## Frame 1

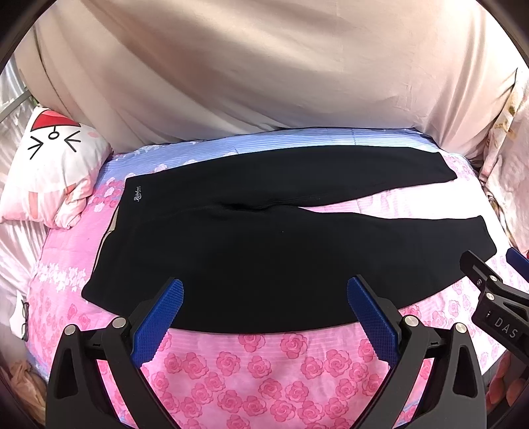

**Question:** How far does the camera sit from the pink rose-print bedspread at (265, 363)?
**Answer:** about 22.3 cm

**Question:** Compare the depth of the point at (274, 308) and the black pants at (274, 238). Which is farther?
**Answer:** the black pants at (274, 238)

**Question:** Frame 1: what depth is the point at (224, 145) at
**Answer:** about 51.2 cm

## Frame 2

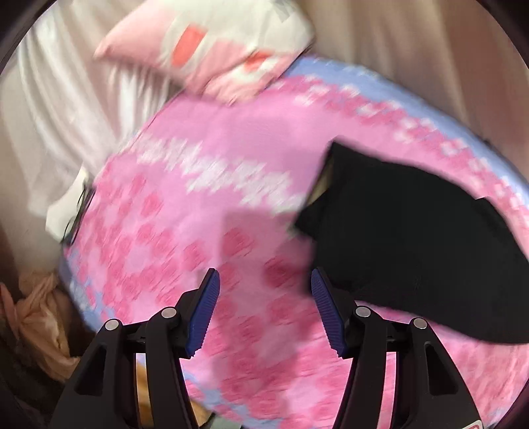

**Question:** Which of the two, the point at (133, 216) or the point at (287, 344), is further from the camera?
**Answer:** the point at (133, 216)

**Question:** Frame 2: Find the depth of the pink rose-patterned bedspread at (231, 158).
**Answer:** about 27.5 cm

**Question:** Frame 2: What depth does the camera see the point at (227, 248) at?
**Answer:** about 21.8 cm

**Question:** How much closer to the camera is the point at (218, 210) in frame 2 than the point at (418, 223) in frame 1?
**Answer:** 8.8 cm

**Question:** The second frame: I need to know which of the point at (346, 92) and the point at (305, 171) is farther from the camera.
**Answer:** the point at (346, 92)

